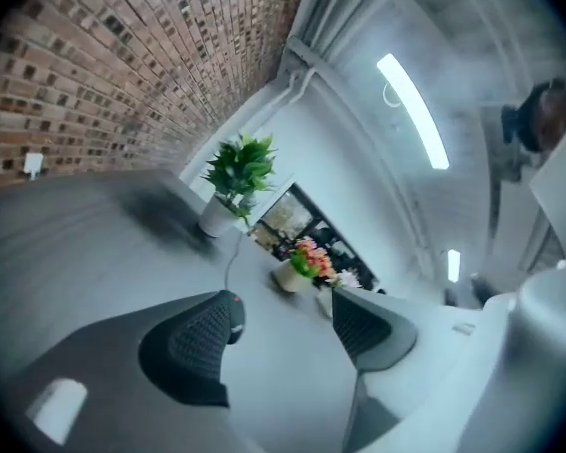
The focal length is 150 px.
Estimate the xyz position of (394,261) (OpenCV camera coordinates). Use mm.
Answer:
(3011, 967, 3537)

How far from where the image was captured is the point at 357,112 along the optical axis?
154.3 centimetres

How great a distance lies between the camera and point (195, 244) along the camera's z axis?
1.078 feet

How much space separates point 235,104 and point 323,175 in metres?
1.728

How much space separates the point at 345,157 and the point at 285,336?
2.760 meters

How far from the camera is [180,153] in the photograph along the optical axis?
1546mm

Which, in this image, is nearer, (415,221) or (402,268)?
(415,221)

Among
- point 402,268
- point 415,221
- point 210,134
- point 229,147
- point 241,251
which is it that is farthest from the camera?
point 402,268

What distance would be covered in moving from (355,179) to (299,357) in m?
2.868

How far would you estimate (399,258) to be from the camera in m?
3.567

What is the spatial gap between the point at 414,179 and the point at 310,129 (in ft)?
6.745

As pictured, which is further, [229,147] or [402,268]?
[402,268]

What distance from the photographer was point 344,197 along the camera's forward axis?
103.65 inches

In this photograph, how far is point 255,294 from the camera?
37.2 centimetres

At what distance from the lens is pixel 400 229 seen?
3239 mm

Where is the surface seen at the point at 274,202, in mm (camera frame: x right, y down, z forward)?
(-135, -384, 2383)

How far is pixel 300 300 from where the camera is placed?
562 millimetres

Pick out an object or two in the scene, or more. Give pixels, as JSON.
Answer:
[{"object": "mouse", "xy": [237, 320]}]
